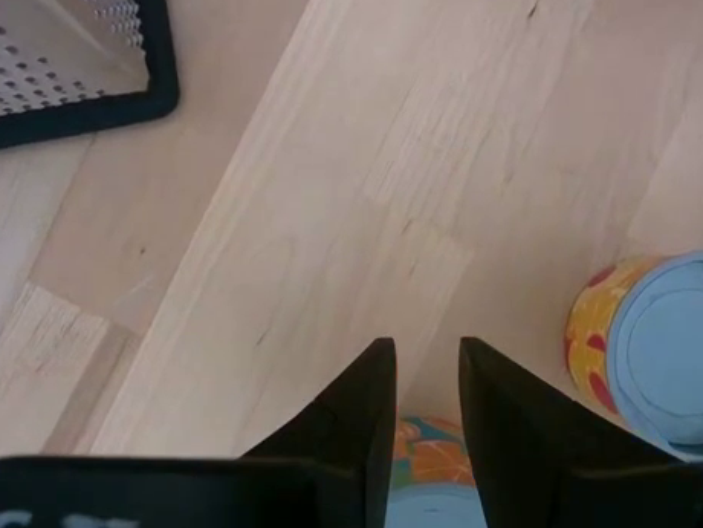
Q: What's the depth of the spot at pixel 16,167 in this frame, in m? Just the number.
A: 0.184
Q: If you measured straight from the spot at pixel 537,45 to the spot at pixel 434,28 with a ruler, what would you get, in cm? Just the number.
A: 3.8
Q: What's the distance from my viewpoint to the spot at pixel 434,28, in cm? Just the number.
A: 17.8
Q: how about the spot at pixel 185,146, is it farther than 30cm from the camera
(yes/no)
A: No.
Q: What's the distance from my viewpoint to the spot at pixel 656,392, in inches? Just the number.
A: 5.9
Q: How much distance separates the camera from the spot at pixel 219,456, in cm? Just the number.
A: 18.0
